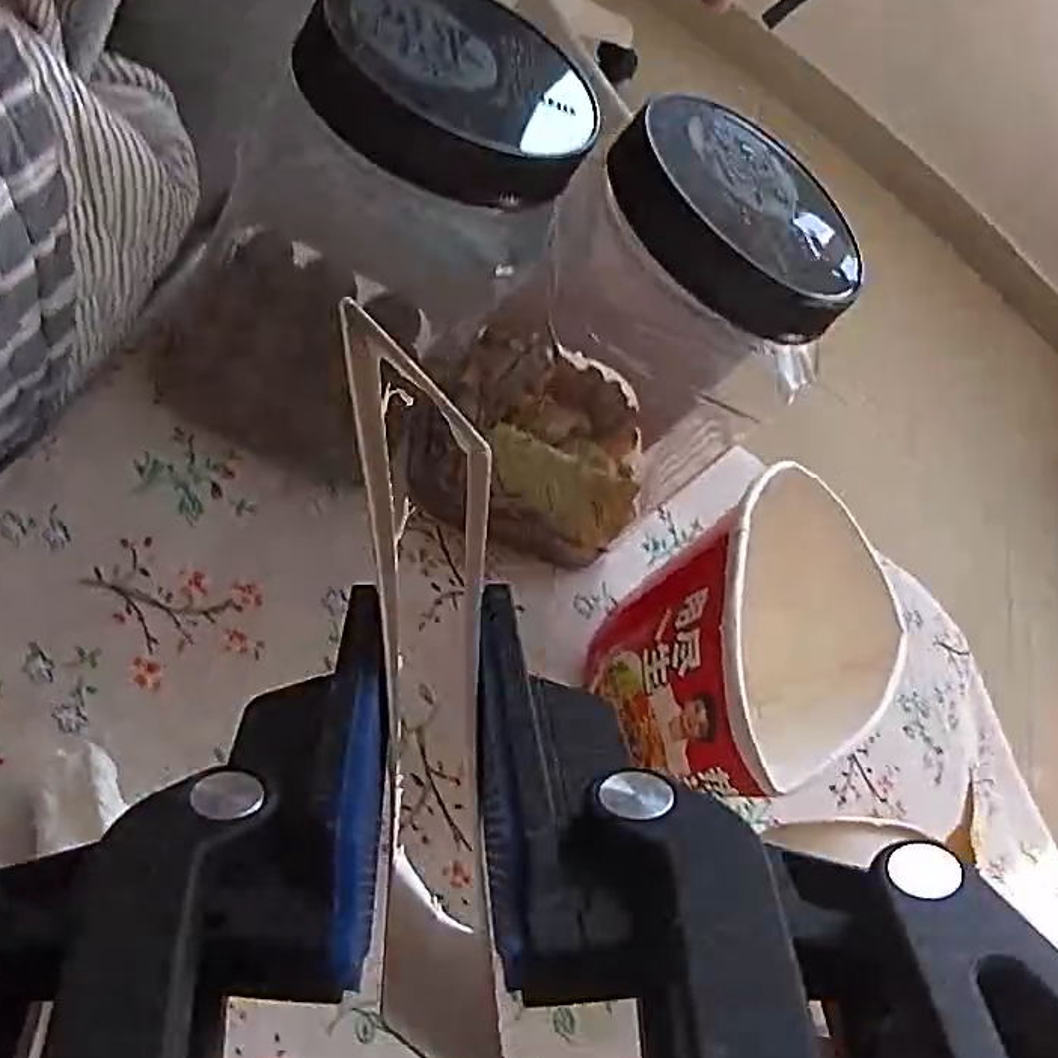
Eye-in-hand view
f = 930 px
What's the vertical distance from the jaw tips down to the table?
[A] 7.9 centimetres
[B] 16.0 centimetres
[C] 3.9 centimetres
B
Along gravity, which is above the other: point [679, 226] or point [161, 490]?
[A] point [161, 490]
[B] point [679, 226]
B
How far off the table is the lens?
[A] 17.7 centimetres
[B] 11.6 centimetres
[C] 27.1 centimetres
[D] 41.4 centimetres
C
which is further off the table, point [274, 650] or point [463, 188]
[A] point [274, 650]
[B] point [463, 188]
B
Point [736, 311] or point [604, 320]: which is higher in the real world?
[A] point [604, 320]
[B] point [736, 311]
B
